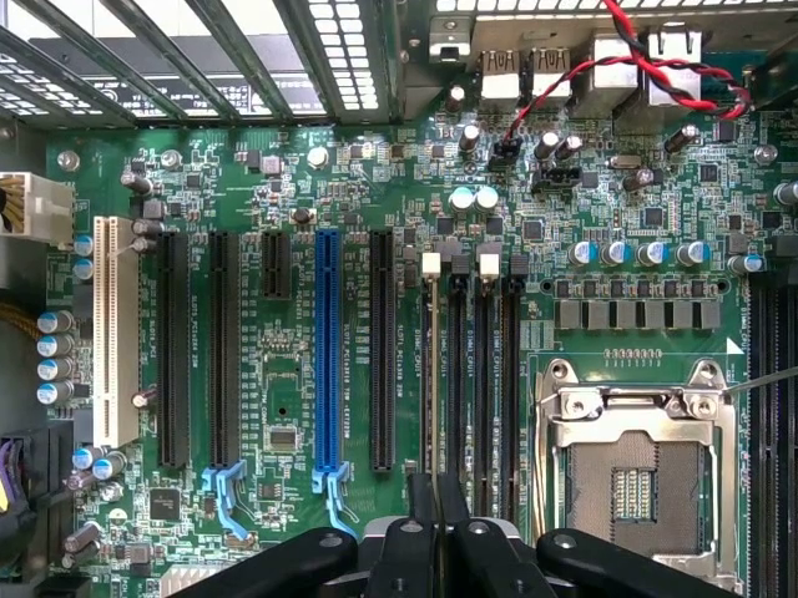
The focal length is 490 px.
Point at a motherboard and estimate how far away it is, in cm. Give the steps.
Location: (326, 314)
Edges: (71, 351), (750, 344)
Size in pixels = sqrt((750 - 71)**2 + (351 - 344)**2) = 679 px
True size ~ 26.5 cm
Depth = focal length * true size / size in pixels = 490 * 26.5 / 679 = 19.1 cm
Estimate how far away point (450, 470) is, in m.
0.187
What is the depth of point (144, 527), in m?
0.194
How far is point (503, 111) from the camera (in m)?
0.187
